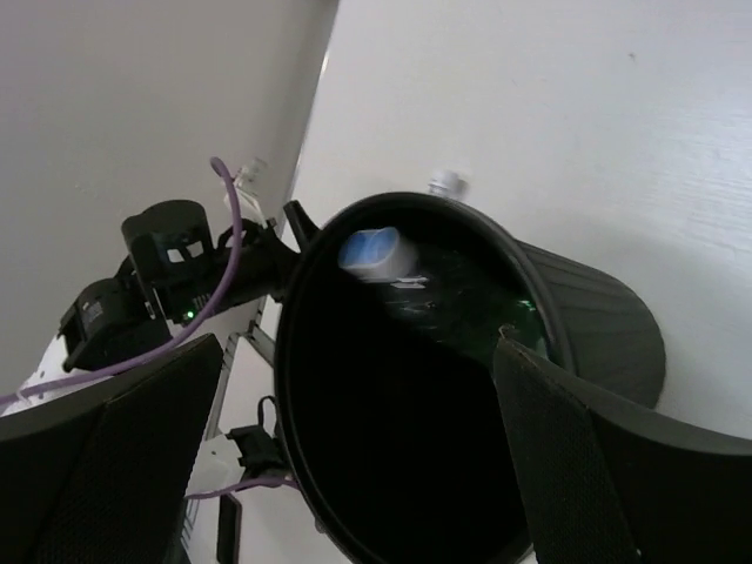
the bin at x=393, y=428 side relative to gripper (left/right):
Right.
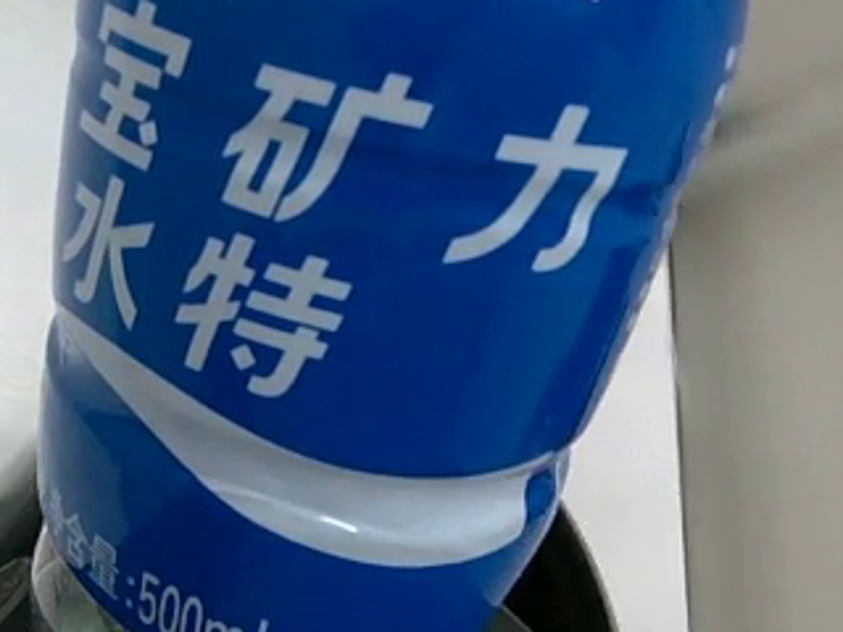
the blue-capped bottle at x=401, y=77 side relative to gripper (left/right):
Right.
